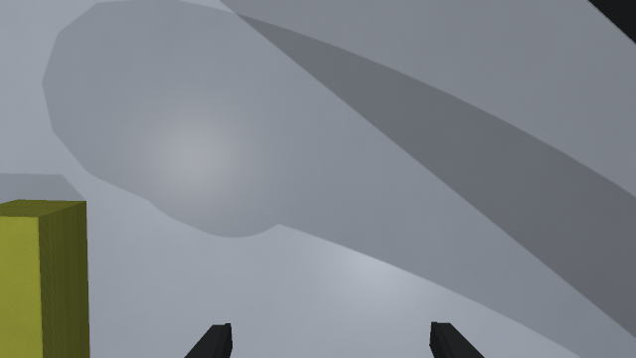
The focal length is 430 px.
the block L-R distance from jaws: Left by 117 millimeters.
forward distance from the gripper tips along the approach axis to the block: 60 millimeters.
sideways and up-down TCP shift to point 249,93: Left by 37 millimeters and up by 54 millimeters.
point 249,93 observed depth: 214 millimeters.
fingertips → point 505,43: 173 millimeters.
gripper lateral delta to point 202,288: Left by 63 millimeters.
